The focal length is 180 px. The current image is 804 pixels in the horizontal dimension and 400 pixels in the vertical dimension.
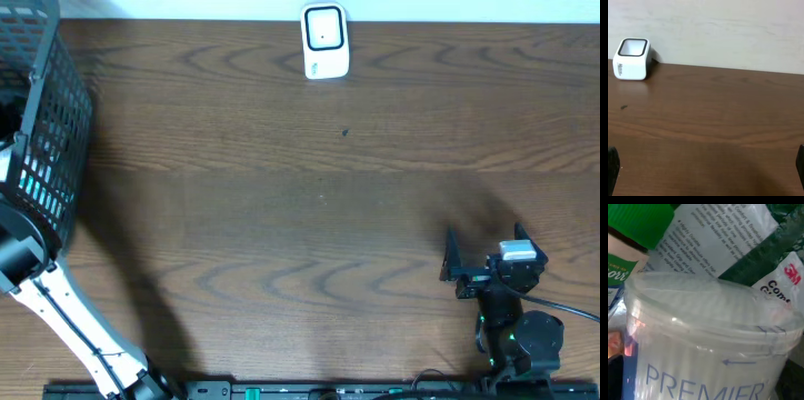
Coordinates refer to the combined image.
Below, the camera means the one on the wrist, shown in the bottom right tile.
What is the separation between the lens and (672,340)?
0.188ft

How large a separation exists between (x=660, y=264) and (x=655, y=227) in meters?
0.041

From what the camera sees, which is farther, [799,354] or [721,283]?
[799,354]

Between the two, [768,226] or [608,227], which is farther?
[768,226]

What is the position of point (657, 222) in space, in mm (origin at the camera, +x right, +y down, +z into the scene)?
(-20, -33, 74)

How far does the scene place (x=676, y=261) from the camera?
0.375 feet

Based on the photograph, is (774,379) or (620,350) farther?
(620,350)

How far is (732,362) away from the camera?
6.0 centimetres

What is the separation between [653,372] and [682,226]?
8.6 cm

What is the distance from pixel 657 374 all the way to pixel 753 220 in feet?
0.339

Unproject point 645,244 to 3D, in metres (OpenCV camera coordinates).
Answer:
(-0.026, -0.025, 0.074)

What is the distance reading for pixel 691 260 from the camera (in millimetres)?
115

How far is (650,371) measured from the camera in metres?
0.061

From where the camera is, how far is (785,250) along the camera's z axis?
0.393ft

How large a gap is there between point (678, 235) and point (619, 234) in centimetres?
5.0

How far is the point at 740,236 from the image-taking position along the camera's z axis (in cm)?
11.4

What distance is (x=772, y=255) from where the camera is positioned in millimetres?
120

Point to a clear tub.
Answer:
[709, 339]
